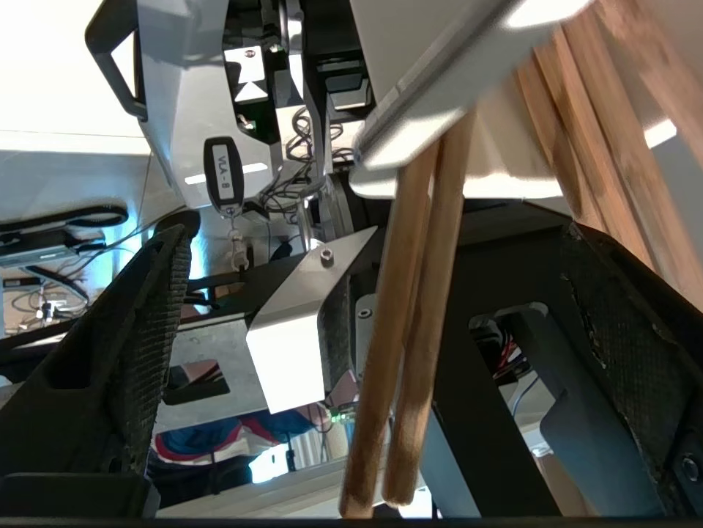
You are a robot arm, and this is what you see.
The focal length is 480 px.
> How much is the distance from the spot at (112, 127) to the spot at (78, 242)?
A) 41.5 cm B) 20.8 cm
A
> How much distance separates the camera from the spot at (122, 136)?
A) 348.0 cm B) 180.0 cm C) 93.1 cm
C
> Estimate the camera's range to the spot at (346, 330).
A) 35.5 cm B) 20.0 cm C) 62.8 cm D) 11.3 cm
A
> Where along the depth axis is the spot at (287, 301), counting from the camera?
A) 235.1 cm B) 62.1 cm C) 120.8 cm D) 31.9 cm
D
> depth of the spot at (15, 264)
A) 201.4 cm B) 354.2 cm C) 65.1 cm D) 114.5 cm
D
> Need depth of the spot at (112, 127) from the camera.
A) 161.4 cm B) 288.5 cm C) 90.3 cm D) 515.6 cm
C
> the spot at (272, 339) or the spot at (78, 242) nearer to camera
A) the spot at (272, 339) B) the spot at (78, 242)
A
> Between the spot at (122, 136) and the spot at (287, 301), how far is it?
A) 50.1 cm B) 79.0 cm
B
